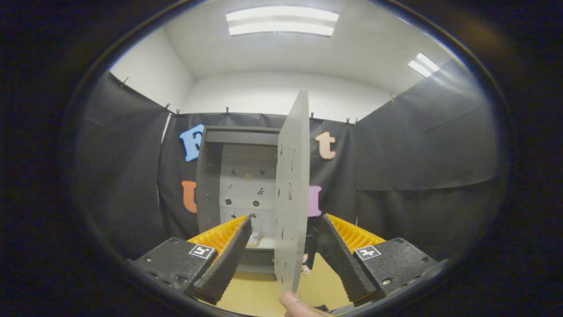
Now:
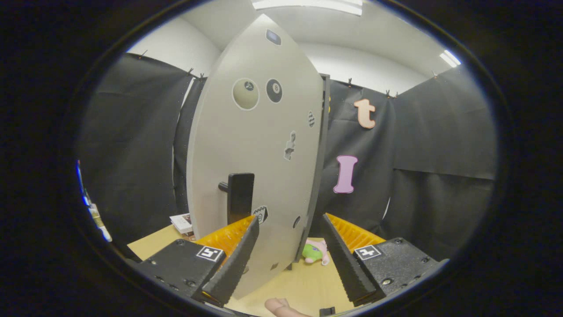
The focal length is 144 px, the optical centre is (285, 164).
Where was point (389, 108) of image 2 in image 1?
[348, 136]
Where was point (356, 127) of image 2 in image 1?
[318, 159]
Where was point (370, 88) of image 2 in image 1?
[330, 119]
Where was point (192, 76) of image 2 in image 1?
[169, 112]
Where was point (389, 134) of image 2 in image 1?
[350, 160]
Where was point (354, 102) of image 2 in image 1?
[315, 137]
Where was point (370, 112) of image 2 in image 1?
[331, 143]
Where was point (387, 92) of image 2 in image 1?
[347, 120]
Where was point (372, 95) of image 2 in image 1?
[333, 126]
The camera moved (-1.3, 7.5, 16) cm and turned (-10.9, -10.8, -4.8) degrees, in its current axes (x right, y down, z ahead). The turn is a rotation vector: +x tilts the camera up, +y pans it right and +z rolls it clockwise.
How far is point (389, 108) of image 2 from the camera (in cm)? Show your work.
Same point in image 1: (348, 136)
Lens distortion: too large to triangulate
Estimated depth ≈ 89.9 cm
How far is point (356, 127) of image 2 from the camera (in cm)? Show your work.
Same point in image 1: (318, 159)
Lens distortion: too large to triangulate
Estimated depth ≈ 93.8 cm
